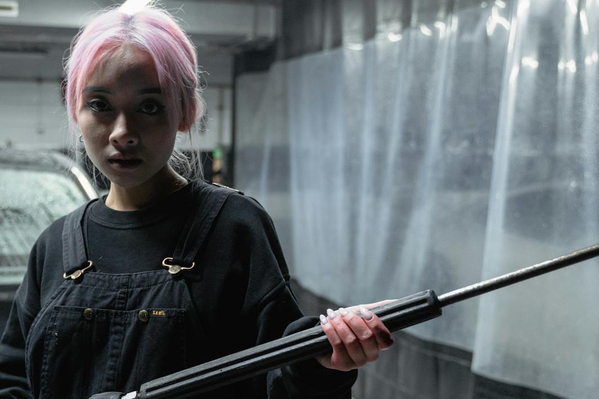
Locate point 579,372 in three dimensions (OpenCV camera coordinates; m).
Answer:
(1.07, 0.66, 2.95)

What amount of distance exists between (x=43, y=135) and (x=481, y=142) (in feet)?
22.1

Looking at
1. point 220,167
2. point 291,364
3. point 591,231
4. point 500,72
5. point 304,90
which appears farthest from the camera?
point 220,167

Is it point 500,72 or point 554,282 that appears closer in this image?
point 554,282

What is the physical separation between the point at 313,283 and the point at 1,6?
11.3 feet

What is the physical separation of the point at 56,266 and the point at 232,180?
746cm

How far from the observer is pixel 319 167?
5533mm

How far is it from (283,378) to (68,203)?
1841 millimetres

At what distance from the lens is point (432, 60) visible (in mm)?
4220

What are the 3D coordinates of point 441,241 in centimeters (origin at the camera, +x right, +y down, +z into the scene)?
(74, 22, 402)

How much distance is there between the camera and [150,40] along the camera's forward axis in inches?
43.9

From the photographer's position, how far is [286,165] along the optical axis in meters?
6.33

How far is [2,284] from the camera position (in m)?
2.26

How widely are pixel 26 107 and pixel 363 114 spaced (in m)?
5.62

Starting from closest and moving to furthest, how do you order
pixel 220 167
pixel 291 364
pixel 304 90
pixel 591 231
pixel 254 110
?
1. pixel 291 364
2. pixel 591 231
3. pixel 304 90
4. pixel 254 110
5. pixel 220 167

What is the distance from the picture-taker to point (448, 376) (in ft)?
13.2

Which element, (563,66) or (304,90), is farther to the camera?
(304,90)

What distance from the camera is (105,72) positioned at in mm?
1107

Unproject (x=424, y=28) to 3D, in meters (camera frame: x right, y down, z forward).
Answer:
(0.68, -0.93, 4.31)

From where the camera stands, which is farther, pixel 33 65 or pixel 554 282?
pixel 33 65

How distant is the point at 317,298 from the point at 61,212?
3249 mm

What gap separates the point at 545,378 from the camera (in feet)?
10.2

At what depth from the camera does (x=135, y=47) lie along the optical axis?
1105 mm
